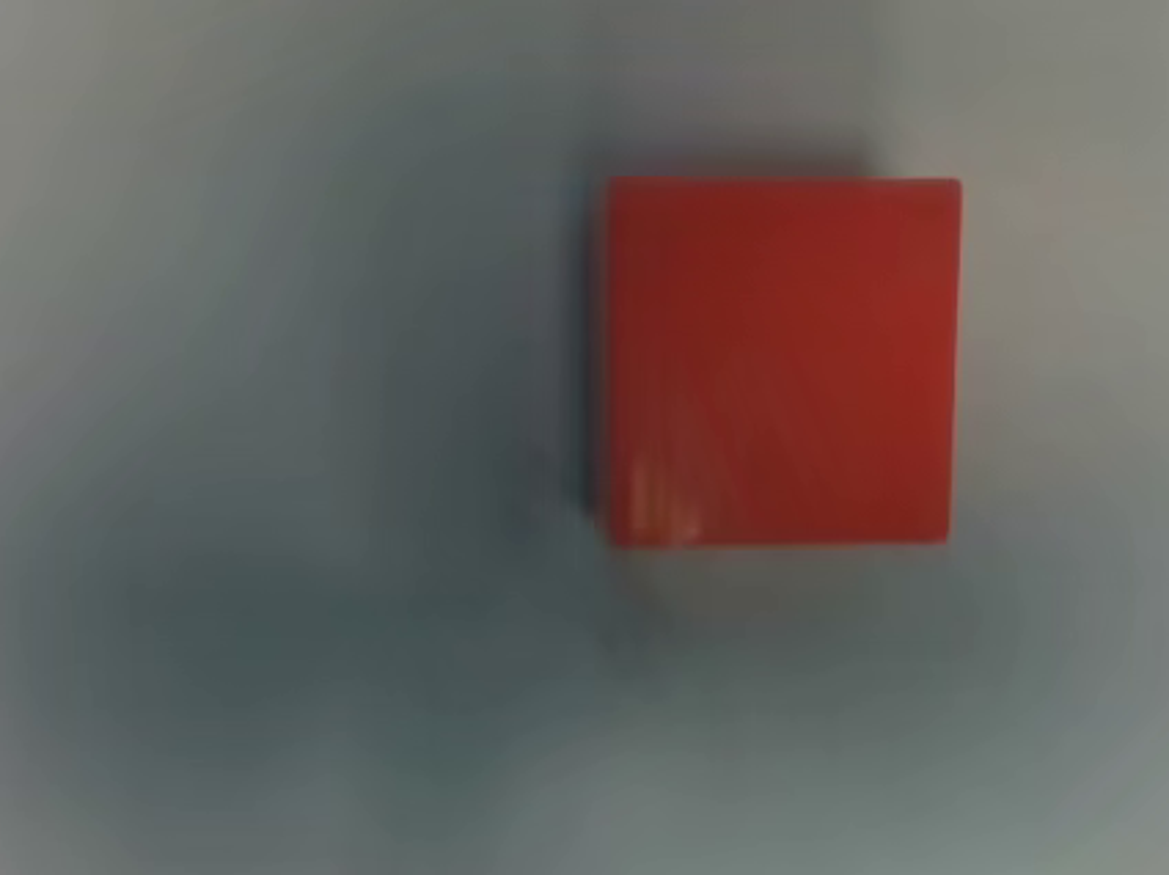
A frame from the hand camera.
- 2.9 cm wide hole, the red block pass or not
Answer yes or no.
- no
